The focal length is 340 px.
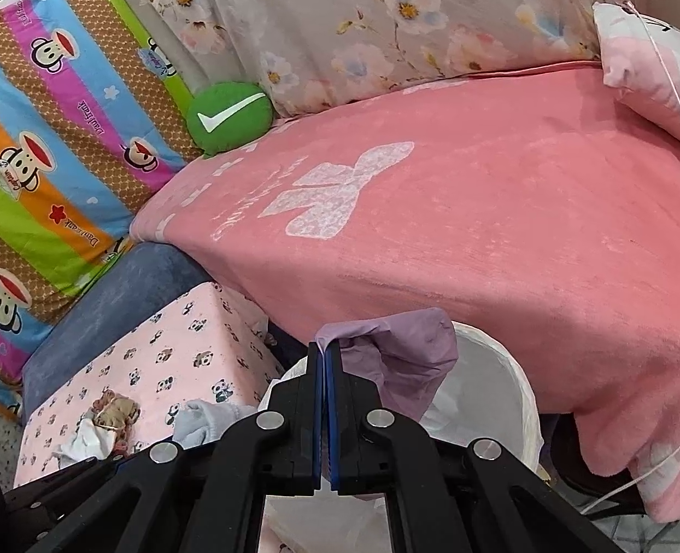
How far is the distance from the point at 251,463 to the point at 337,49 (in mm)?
1053

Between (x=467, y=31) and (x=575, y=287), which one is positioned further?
(x=467, y=31)

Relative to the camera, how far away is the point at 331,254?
424mm

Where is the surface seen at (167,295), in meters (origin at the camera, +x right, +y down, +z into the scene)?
(-0.464, 0.051, 0.831)

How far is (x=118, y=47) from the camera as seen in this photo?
83.9 centimetres

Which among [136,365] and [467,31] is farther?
[467,31]

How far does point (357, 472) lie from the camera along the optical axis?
68 mm

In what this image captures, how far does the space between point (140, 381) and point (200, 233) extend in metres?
0.347

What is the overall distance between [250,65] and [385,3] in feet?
2.041

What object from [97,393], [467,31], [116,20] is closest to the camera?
[97,393]

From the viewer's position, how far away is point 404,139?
1.915 feet

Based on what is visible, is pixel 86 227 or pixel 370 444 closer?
pixel 370 444

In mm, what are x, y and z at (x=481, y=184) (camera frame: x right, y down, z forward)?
(181, -117, 395)

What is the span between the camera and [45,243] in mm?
791

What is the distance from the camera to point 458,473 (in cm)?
6.4

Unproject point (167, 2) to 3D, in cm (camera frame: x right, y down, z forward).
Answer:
(-62.3, -101.7, 82.1)

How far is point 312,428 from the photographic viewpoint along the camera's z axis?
3.03 inches

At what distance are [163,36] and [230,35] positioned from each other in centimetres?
30.4

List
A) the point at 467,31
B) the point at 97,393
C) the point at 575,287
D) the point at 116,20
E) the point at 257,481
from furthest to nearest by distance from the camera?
the point at 116,20 → the point at 467,31 → the point at 97,393 → the point at 575,287 → the point at 257,481

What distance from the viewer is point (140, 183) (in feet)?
3.472

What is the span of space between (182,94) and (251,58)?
338 millimetres

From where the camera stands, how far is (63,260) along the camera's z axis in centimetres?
86.1

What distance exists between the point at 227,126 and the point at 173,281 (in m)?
0.658
